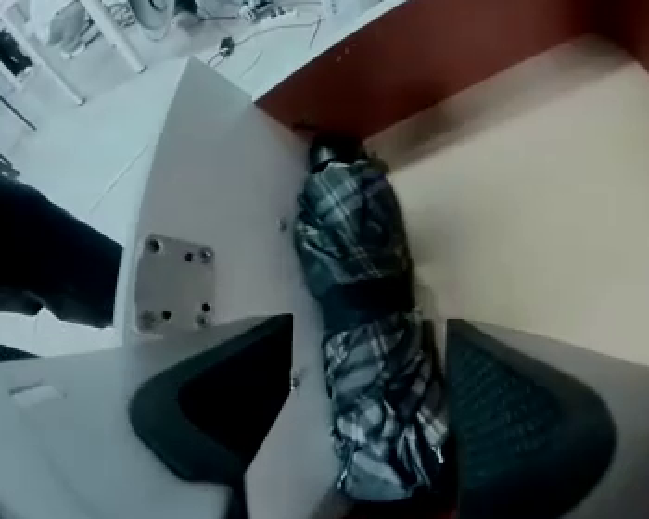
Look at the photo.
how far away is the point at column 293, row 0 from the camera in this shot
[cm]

About 120.0 centimeters.

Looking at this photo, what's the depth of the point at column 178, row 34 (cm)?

About 142.9 centimeters.

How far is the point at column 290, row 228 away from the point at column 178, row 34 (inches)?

About 83.9 inches.

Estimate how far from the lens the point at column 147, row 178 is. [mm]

About 129 millimeters.

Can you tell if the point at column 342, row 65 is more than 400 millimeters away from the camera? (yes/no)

No.

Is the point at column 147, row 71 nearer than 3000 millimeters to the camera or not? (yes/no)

Yes.

